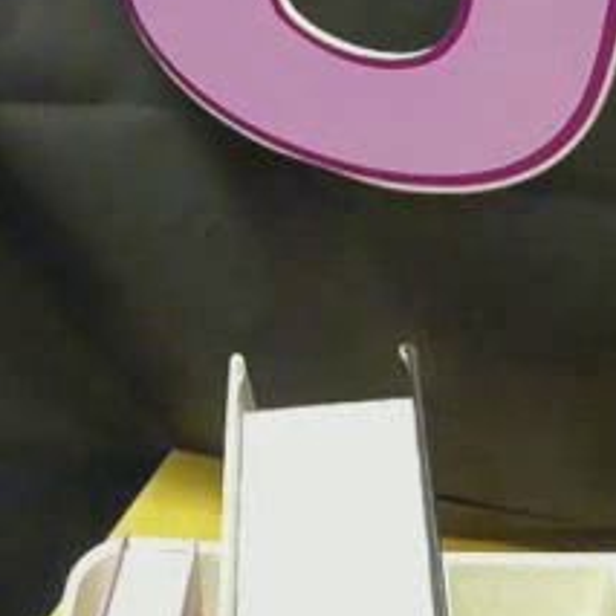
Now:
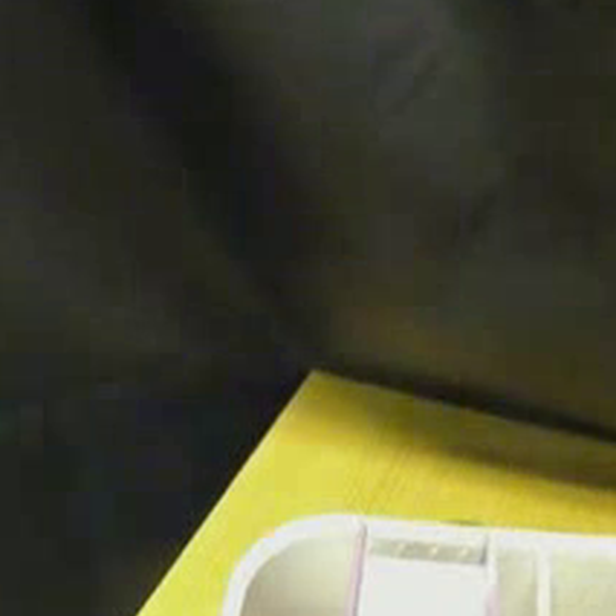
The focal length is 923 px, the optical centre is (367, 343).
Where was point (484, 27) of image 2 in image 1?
[246, 201]
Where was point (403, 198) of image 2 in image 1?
[204, 321]
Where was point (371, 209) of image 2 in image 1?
[184, 330]
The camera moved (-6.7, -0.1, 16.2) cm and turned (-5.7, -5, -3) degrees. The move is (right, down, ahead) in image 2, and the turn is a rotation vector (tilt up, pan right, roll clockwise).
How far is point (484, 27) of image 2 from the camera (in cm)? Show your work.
Match in image 1: (246, 201)
Lens distortion: too large to triangulate
Depth by eye ≈ 35.3 cm
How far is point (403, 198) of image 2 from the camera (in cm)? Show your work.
Match in image 1: (204, 321)
Lens distortion: too large to triangulate
Depth by eye ≈ 43.0 cm
